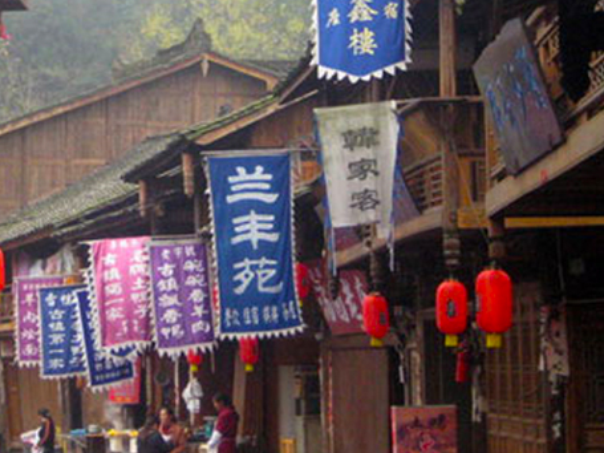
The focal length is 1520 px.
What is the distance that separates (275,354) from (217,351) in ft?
6.95

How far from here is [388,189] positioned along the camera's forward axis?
1865 cm

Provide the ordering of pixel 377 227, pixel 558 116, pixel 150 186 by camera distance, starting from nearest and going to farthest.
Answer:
pixel 558 116
pixel 377 227
pixel 150 186

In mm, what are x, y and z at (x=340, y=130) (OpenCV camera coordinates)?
(477, -1183, 18778)

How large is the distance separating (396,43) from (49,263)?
2643 centimetres

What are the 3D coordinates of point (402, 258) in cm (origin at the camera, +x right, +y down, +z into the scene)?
(150, 47, 2251)

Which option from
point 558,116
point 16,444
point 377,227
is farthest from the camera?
point 16,444

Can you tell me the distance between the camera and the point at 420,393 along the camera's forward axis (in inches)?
896

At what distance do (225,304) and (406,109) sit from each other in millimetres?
6080

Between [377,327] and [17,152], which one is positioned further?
[17,152]

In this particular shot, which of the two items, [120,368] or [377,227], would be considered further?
[120,368]

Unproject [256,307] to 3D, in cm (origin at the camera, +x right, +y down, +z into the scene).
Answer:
(-69, 125, 2340)

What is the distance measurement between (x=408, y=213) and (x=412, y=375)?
4.50 metres

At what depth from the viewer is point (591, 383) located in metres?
17.4

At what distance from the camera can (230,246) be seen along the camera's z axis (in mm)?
23134

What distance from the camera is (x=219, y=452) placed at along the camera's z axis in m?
27.5

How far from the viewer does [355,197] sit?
18.9 metres

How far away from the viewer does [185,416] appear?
33.1 meters

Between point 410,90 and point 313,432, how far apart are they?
1014cm

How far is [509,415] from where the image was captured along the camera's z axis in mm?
19707

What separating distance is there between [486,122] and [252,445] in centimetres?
1576

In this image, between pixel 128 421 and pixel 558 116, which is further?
pixel 128 421

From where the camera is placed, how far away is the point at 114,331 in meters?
28.8
